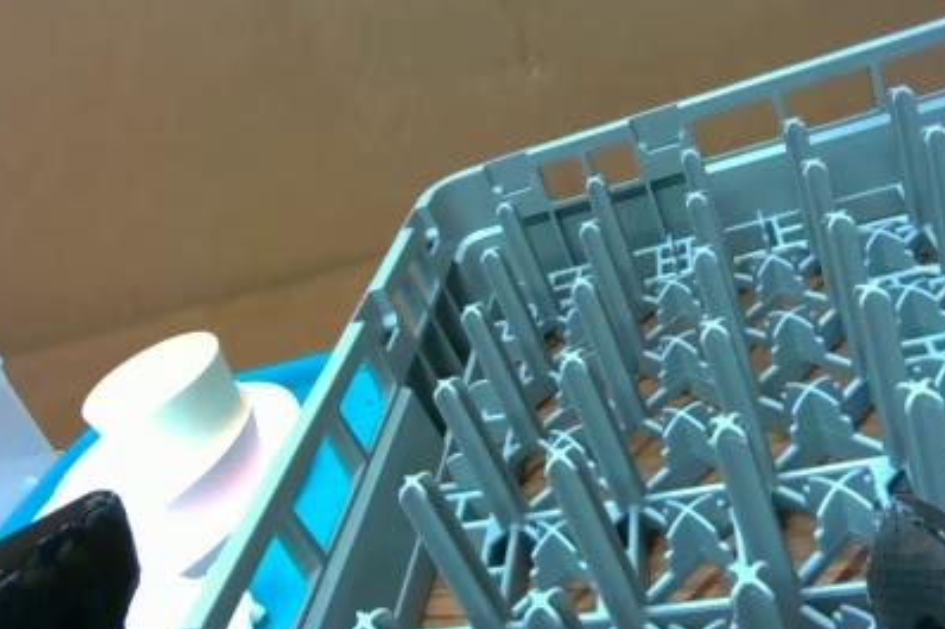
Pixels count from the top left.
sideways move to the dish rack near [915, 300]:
Right 178 mm
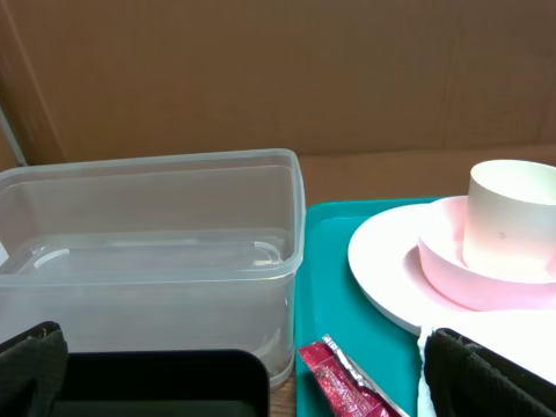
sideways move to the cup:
Right 200 mm
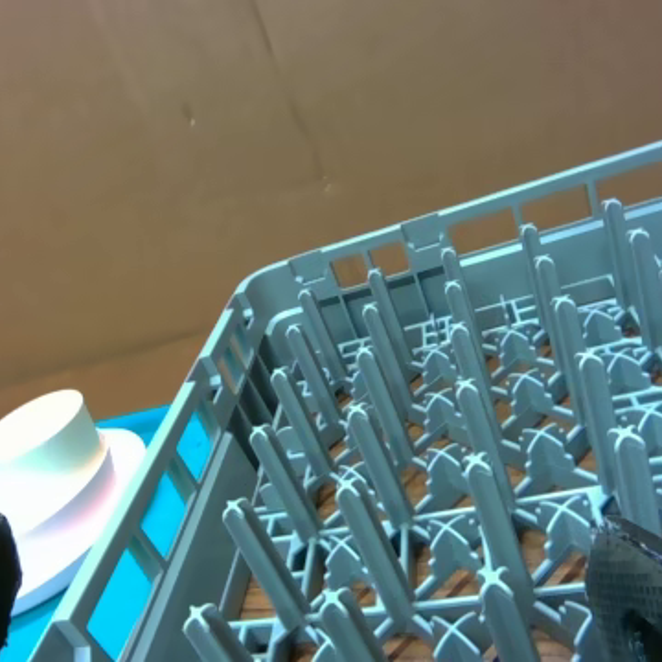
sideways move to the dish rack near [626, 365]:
Right 179 mm
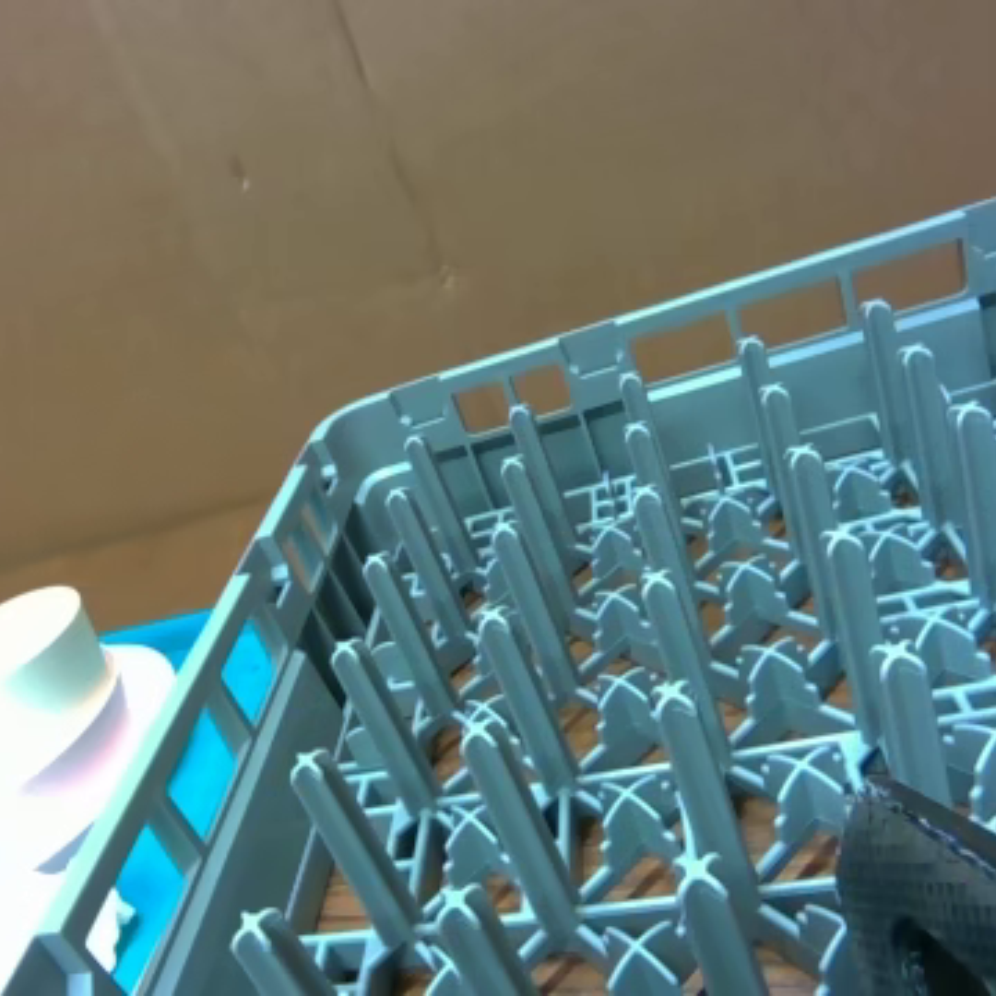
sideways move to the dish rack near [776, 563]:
Right 153 mm
